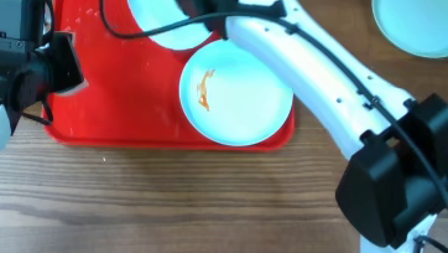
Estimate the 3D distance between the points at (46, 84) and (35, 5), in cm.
10.4
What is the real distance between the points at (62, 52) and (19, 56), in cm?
12.3
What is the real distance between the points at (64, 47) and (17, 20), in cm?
12.8
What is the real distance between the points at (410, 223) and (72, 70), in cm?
42.8
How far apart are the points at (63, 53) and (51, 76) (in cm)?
4.4
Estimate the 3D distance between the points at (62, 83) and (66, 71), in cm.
1.7
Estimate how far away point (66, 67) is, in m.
0.717
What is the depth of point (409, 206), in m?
0.481
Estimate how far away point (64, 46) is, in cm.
71.3
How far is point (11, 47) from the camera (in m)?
0.594
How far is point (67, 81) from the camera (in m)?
0.719
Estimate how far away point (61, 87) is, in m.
0.721
